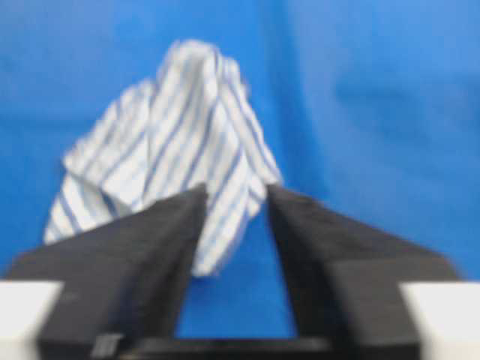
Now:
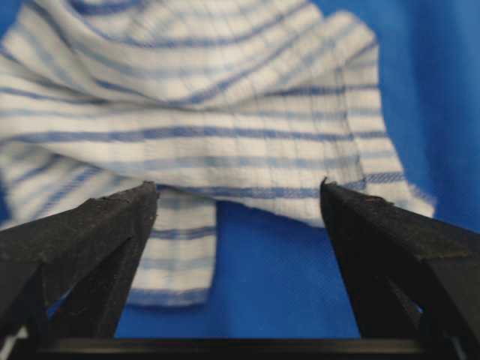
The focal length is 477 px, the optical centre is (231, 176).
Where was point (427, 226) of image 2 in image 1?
on the gripper
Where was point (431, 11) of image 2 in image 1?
[290, 108]
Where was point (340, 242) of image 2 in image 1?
on the gripper
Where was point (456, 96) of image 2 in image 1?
[306, 150]
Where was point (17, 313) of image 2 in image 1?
on the gripper
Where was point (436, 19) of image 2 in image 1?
[293, 112]
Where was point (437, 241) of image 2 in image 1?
on the gripper
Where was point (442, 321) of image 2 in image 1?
on the gripper
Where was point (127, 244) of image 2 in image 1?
on the gripper
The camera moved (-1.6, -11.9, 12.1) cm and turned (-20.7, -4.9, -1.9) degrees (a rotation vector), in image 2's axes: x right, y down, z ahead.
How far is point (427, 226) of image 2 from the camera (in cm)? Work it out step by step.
Same point in image 1: it moves with the camera, so can't triangulate
Depth by eye: about 11.0 cm
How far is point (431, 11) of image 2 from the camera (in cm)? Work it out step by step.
Same point in image 1: (290, 108)
Lens distortion: small
Corrected for the turn = (290, 108) rotated by (20.7, 4.9, 1.9) degrees = (349, -86)
Parallax in y = -86 - 11 = -97 px
Pixels from centre = -86 - 176 = -262 px
Depth = (focal length * move down - pixels from centre * move ahead) / parallax = (477 * (-11.9) - (-262) * 12.1) / (-97) = (-5676.3 - (-3170.2)) / (-97) = -2506.1 / (-97) = 25.8 cm
